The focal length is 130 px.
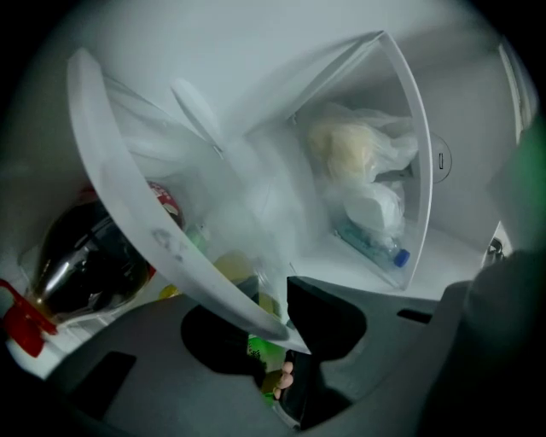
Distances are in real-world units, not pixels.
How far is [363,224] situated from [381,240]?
0.056 m

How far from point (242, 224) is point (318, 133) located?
285 mm

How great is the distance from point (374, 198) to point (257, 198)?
26.3 centimetres

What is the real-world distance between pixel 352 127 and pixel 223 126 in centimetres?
20.9

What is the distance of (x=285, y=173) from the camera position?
0.335 meters

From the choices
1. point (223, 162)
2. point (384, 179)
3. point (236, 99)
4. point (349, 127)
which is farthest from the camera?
point (223, 162)

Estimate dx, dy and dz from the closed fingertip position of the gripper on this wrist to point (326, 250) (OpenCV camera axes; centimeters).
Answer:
(16.8, 6.0, 28.8)

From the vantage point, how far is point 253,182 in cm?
31.9

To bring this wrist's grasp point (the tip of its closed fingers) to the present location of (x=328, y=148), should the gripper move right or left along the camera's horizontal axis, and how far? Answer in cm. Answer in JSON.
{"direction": "right", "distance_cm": 10.7}

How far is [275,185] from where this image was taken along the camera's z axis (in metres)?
0.338

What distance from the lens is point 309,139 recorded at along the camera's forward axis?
277mm

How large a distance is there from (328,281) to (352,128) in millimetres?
353

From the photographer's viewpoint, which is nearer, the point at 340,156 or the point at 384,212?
the point at 384,212

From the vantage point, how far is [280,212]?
366mm

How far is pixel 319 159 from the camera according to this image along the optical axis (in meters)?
0.289

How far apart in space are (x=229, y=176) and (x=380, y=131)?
0.339 m

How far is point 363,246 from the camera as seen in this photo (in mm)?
302

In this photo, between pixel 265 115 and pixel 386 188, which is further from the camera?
pixel 265 115

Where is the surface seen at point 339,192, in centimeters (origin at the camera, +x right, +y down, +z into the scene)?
(16.2, -5.8, 29.2)

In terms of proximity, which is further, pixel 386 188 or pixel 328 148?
pixel 328 148

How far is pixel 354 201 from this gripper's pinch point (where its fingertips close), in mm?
238

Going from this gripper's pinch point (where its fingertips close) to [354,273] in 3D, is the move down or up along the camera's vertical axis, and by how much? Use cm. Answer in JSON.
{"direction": "down", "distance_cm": 9.7}

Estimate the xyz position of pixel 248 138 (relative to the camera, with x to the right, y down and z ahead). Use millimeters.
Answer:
(-58, -188, 283)

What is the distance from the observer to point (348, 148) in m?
0.190

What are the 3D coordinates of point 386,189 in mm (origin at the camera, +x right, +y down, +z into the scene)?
(201, -48, 182)

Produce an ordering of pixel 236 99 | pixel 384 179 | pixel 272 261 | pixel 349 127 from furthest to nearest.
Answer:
pixel 272 261 > pixel 384 179 > pixel 349 127 > pixel 236 99

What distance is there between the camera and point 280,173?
0.332 m
